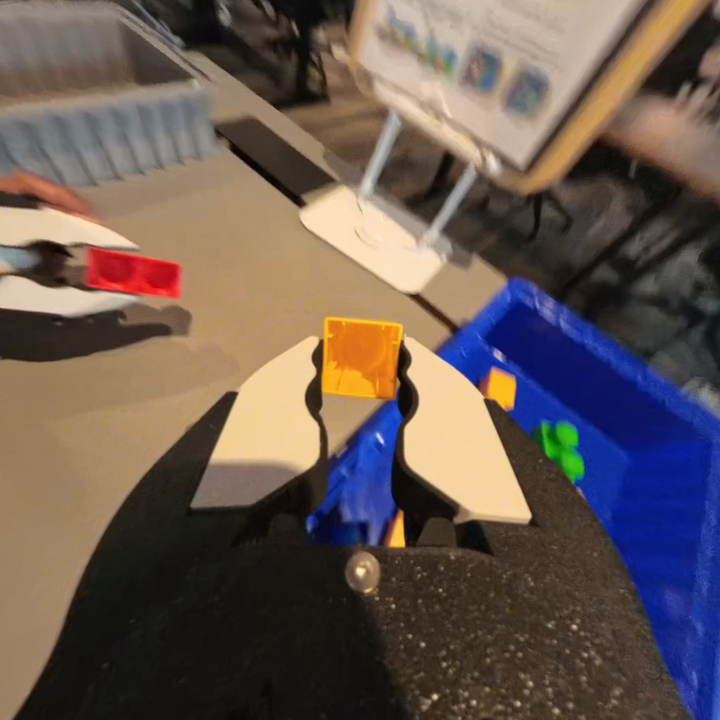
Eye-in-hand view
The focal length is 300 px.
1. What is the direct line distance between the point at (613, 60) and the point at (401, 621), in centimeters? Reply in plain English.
Roughly 44.5 centimetres in a straight line.
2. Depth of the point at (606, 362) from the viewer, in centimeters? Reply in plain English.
Maybe 33.2 centimetres.
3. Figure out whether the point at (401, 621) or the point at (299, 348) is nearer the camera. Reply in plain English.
It's the point at (401, 621).
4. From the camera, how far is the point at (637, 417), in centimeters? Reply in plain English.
Roughly 34.6 centimetres from the viewpoint.
